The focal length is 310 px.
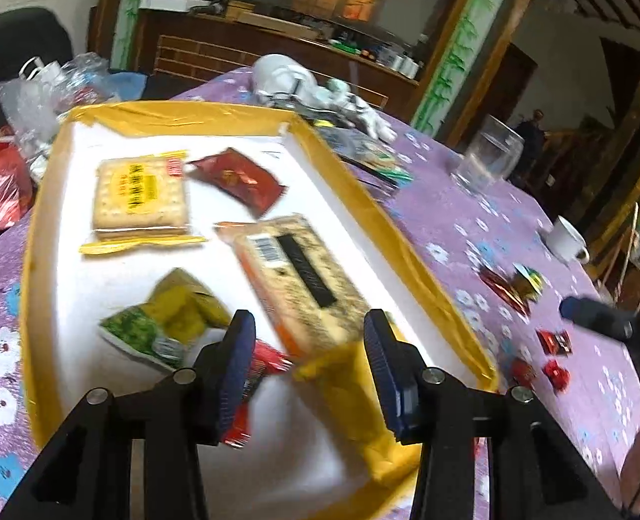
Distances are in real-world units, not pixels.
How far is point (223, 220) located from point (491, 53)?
1396mm

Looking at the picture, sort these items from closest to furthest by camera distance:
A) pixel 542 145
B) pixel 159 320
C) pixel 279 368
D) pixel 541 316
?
pixel 159 320 → pixel 279 368 → pixel 541 316 → pixel 542 145

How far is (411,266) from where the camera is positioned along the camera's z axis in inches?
8.48

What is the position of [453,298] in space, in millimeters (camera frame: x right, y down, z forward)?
(124, 37, 267)

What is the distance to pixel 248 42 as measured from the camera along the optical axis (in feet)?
2.98

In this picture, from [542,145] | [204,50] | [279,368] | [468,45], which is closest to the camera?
[279,368]

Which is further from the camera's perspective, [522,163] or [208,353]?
[522,163]

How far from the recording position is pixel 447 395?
0.07 m

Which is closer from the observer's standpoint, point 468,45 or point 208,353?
point 208,353

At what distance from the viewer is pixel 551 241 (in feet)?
1.66

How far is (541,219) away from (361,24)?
3.491 ft

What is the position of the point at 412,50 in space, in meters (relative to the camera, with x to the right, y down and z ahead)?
(0.421, -0.916, 1.091)

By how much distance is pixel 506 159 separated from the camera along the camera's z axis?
462 mm

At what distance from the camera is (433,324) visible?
0.671 feet

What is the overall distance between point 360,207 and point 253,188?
0.284 feet

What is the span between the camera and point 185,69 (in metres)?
0.98

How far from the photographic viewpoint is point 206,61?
0.96 m

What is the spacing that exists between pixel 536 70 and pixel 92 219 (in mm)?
5532

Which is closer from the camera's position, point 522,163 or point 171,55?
point 171,55

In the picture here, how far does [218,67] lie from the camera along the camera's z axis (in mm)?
977

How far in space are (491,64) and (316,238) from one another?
134.1cm

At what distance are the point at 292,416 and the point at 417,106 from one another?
50.85 inches

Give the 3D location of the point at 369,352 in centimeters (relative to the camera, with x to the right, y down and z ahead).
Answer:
(1.8, 3.4, 11.0)
